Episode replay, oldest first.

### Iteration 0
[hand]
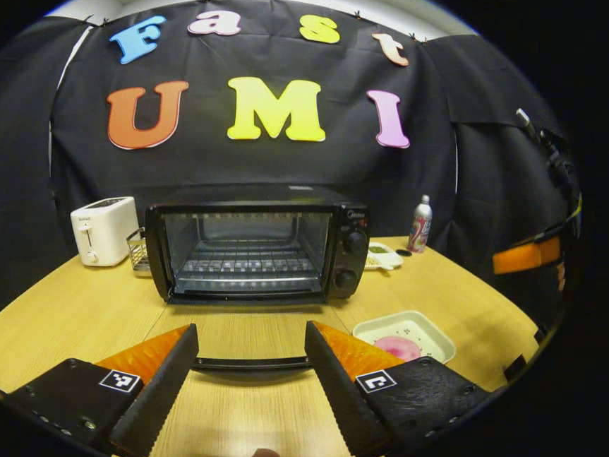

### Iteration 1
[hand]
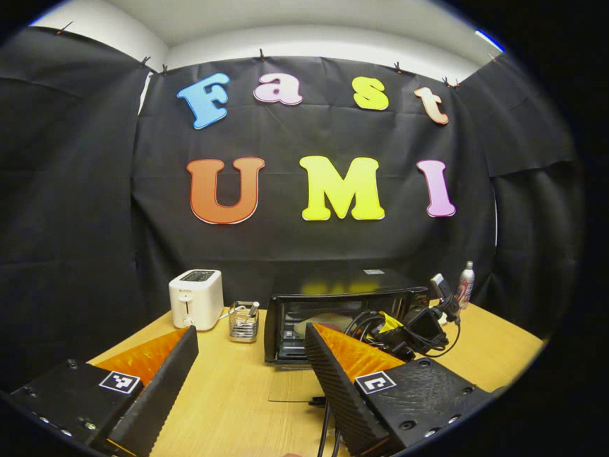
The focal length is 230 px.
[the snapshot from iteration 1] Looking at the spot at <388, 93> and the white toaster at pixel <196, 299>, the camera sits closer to the white toaster at pixel <196, 299>.
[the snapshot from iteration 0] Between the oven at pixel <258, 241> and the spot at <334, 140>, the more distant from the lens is the spot at <334, 140>.
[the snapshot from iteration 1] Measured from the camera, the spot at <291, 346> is 0.420 m away.
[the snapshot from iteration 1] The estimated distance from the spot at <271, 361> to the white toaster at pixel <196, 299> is 0.255 m.
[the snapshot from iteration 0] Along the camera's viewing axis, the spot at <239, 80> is 0.592 m out.
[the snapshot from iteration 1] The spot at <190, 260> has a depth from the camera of 0.763 m.
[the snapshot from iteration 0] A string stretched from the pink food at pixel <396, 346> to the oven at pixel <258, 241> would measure 0.391 m.
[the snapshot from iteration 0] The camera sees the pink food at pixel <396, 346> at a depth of 0.261 m.
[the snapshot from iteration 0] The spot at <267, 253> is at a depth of 0.466 m.
